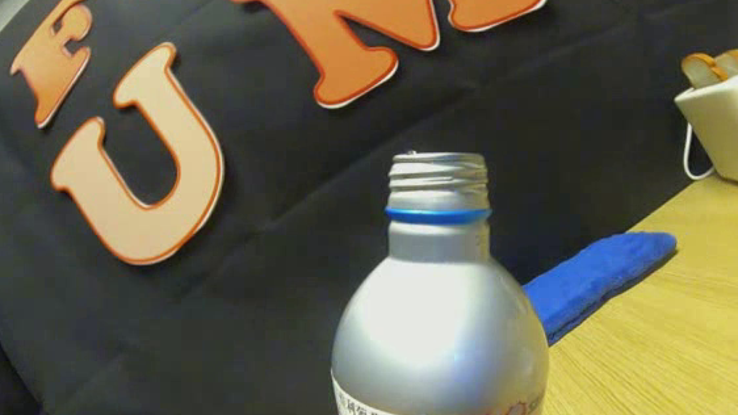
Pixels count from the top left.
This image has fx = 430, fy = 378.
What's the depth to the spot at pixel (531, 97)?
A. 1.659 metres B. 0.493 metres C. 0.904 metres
B

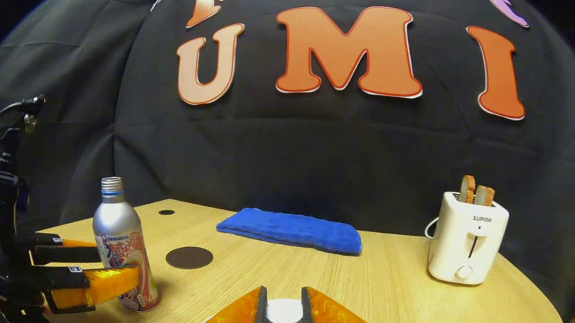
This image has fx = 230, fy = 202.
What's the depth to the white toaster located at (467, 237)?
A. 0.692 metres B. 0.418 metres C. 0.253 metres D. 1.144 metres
C

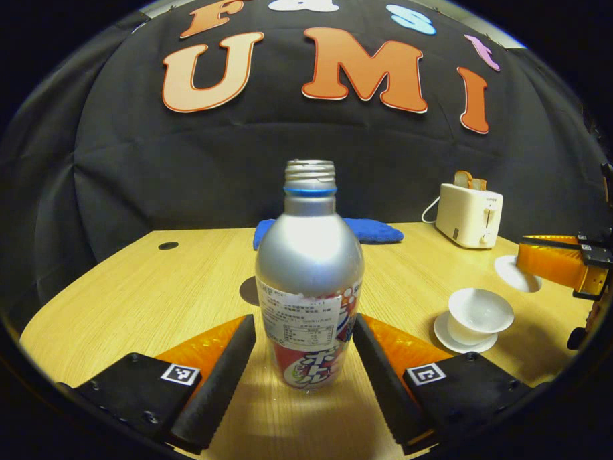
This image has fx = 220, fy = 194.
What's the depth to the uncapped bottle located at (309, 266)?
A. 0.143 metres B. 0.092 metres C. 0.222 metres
B

